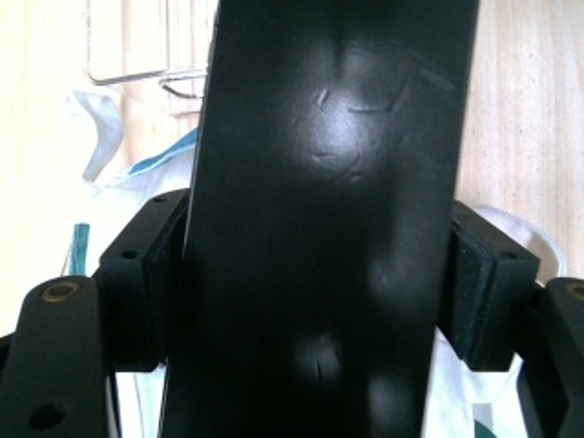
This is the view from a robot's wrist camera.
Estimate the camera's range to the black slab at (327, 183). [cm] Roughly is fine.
It's roughly 8 cm from the lens.
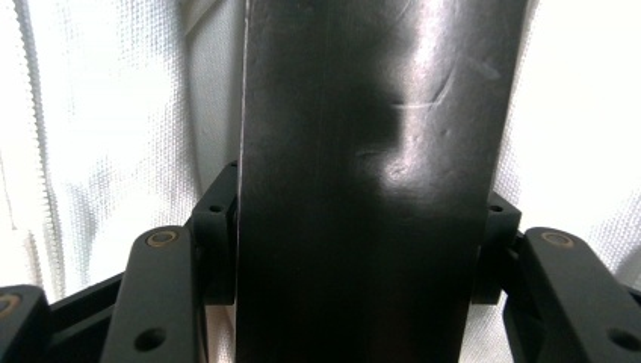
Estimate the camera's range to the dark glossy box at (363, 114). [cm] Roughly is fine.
It's roughly 6 cm from the lens.
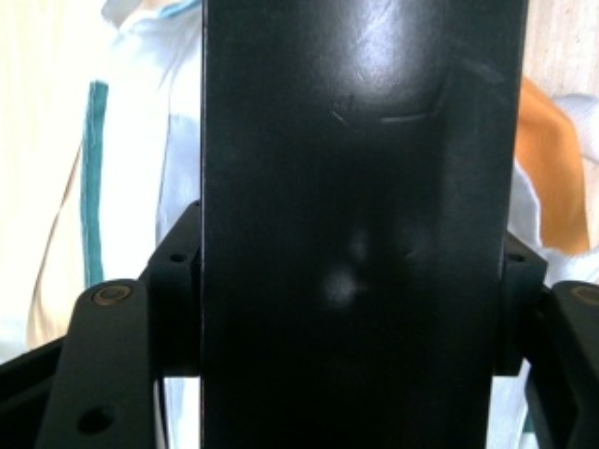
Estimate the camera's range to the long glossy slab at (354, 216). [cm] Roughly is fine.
It's roughly 7 cm from the lens.
